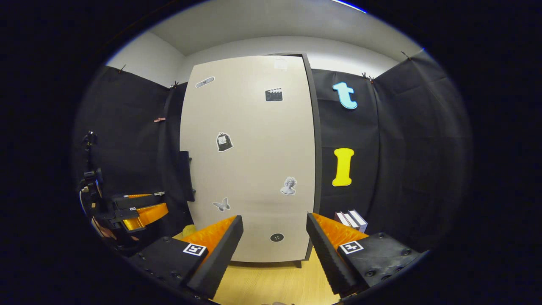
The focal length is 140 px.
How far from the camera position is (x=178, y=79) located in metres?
1.066

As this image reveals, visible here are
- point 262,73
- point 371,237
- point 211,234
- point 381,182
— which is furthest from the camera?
point 381,182

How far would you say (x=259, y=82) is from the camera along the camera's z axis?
322 mm

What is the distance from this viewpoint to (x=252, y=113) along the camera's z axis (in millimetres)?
326

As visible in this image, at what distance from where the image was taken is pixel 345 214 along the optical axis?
52.3 centimetres

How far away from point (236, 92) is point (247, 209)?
36.0 centimetres

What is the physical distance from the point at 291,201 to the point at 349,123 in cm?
87.8

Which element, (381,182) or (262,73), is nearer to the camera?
(262,73)

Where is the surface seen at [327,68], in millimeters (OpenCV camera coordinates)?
(505, -903, 925)

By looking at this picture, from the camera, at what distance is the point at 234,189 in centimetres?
33.3

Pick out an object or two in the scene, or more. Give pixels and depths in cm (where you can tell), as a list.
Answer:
- clapperboard (274,95): 32.4 cm
- butterfly (221,205)
- bust (288,186): 33.1 cm

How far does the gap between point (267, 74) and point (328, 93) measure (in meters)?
0.793

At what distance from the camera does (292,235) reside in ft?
1.102

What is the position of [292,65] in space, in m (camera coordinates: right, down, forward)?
(0.062, -0.310, 0.322)

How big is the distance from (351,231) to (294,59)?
18.93 inches

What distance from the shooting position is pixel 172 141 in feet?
3.054

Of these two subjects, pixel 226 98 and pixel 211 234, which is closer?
pixel 211 234

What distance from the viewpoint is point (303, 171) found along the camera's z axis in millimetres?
329
